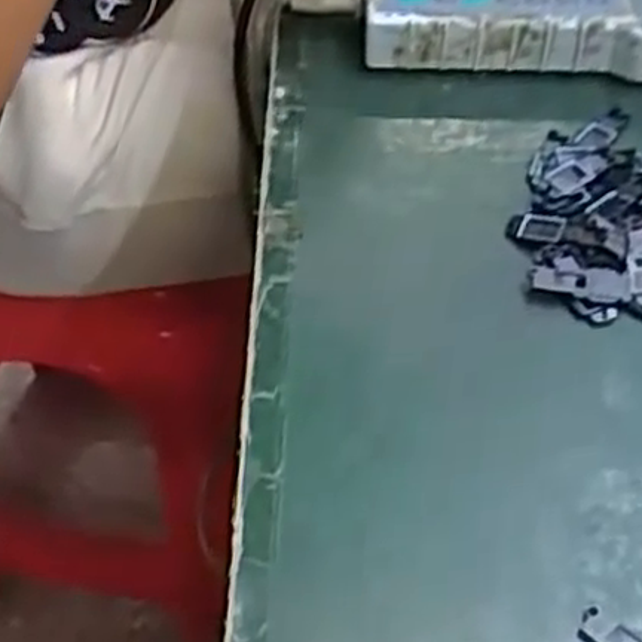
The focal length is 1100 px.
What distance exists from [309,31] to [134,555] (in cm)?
61.9

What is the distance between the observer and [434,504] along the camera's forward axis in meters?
0.367

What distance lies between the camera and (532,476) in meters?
0.374

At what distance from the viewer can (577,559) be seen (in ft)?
1.160

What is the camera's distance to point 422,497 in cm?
36.9

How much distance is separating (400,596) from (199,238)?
0.424 meters

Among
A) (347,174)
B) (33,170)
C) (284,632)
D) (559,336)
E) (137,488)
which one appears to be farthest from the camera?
(137,488)

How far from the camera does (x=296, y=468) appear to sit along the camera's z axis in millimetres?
378

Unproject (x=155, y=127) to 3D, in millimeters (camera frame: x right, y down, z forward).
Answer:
(-107, -126, 715)

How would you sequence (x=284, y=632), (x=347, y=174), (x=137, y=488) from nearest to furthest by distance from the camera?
(x=284, y=632), (x=347, y=174), (x=137, y=488)

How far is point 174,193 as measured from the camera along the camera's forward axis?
69.1cm

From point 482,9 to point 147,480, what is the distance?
81.5 centimetres

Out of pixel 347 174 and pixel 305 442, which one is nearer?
pixel 305 442

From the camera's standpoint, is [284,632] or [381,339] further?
[381,339]

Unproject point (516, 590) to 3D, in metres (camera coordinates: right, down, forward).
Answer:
(0.062, 0.085, 0.346)

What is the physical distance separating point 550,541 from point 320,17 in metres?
0.301

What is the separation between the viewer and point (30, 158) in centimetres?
68.8

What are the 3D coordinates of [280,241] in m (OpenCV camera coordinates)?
(-0.017, -0.033, 0.450)

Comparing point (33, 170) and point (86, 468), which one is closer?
point (33, 170)

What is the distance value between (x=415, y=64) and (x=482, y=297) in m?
0.150

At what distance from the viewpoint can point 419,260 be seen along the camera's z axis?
44.6 cm

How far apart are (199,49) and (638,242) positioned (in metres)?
0.396

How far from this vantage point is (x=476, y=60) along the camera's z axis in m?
0.526
